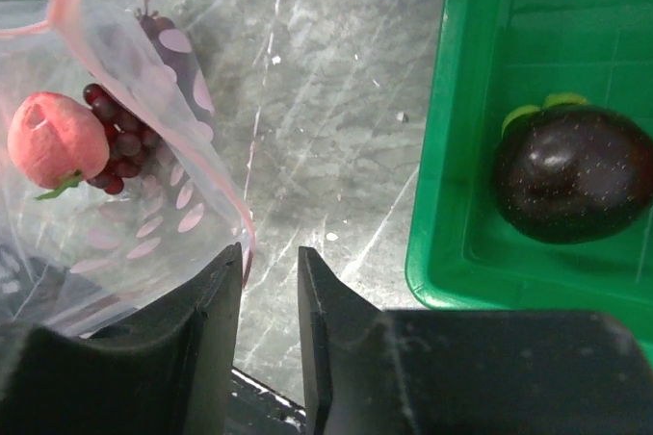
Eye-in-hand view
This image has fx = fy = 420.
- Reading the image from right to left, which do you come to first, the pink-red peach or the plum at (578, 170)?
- The plum
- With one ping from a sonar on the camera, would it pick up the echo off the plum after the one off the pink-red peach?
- No
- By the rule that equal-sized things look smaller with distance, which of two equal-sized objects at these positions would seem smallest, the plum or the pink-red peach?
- The pink-red peach
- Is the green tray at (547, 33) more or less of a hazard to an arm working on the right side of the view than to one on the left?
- More
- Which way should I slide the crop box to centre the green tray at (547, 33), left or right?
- Right
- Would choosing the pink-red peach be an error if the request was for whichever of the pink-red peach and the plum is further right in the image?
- Yes
